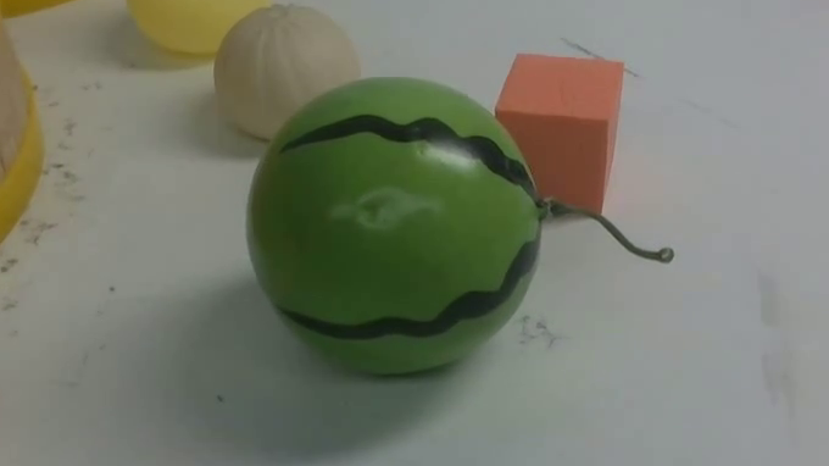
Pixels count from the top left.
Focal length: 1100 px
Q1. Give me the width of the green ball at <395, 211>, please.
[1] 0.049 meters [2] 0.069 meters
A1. [2] 0.069 meters

